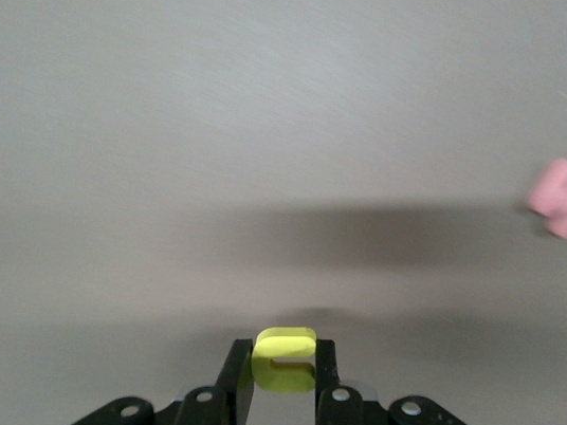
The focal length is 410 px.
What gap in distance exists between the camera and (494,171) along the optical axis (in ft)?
0.595

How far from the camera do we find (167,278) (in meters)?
0.211

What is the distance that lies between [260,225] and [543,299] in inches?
5.50

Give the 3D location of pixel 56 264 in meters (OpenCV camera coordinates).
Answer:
(-0.117, 0.027, 0.218)

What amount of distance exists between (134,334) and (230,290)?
0.058 metres

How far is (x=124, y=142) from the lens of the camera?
0.203 m

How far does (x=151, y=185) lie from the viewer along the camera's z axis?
0.671ft

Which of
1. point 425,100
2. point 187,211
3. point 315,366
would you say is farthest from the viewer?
point 187,211

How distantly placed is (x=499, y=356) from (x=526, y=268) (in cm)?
4.6

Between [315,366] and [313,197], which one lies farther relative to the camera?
[313,197]

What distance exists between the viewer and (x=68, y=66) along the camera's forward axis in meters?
0.201

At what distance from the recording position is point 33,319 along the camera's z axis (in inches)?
8.88

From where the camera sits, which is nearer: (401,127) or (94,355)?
(401,127)

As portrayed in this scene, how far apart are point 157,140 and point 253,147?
0.047 m

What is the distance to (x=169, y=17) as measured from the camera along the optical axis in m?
0.190

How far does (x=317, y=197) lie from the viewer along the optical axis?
0.194 m

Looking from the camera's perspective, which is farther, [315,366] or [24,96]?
[24,96]

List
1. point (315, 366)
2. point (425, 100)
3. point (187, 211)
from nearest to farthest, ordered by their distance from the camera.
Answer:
point (315, 366) < point (425, 100) < point (187, 211)

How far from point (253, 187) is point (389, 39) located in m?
0.092

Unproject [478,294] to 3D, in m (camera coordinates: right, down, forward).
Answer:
(0.094, 0.039, 0.191)

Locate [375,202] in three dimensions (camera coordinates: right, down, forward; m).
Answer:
(0.043, -0.005, 0.191)

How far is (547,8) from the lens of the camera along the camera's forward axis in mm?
168

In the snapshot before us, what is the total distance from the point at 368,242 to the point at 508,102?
0.293 ft
